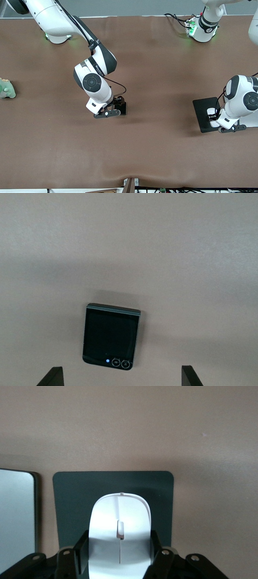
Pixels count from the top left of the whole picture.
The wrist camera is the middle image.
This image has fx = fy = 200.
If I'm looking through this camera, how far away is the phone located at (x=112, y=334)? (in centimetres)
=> Estimated at 26 centimetres.
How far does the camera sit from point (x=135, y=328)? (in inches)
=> Roughly 10 inches from the viewpoint.
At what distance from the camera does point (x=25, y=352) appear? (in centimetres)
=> Close to 30 centimetres.
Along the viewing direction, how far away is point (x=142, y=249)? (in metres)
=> It's 0.26 metres away.
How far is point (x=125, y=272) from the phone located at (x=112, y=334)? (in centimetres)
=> Somewhere around 8 centimetres.
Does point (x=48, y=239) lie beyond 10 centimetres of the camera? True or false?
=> True.
